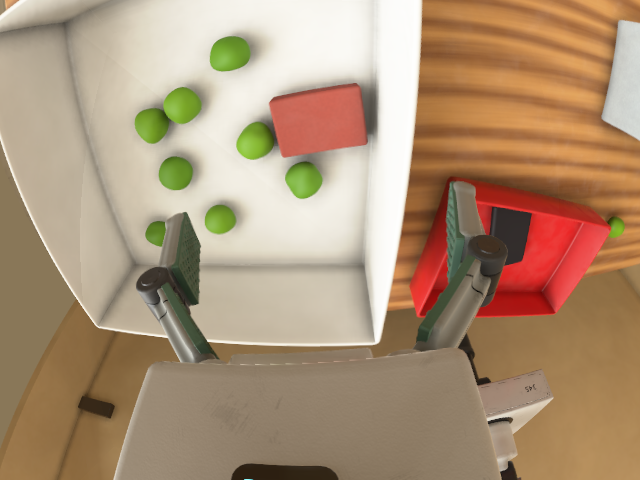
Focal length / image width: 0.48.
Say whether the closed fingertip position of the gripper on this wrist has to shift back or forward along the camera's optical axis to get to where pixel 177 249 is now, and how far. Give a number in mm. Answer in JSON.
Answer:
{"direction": "back", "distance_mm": 30}

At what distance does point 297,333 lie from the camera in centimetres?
48.1

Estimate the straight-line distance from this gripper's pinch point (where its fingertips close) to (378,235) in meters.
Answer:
0.298

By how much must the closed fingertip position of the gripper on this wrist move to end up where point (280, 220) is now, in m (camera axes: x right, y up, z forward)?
(-0.071, 0.022, 0.397)

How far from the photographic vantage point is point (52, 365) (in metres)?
1.023

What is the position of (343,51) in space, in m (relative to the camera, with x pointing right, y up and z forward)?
(0.034, 0.270, 0.379)

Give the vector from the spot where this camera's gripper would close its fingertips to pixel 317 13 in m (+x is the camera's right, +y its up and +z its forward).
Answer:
(-0.002, 0.303, 0.188)

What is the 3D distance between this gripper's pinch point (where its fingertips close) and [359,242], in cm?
43.3

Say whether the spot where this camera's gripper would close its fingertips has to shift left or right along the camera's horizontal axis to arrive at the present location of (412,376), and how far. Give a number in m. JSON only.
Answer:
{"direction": "right", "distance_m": 0.020}

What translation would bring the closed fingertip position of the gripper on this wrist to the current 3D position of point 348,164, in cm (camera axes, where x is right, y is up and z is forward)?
(4.8, 11.0, 33.0)

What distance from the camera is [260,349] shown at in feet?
4.690

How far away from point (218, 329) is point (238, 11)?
0.503 m

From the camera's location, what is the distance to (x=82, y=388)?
1.186 m

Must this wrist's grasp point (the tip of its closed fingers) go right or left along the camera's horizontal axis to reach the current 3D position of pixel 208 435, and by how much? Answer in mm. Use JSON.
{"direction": "left", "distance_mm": 20}

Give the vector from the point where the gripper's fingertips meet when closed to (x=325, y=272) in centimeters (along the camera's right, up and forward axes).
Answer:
(1.3, -7.7, 44.0)

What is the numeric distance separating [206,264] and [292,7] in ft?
1.681

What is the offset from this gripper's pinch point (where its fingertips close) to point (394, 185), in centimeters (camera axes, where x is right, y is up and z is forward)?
(8.5, 4.7, 17.2)

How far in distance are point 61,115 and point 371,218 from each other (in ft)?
1.895

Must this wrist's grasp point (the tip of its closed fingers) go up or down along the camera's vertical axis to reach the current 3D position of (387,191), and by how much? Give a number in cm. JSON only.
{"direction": "up", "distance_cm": 4.7}

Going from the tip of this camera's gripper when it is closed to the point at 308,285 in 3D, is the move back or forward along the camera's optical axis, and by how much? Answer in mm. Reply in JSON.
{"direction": "forward", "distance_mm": 412}
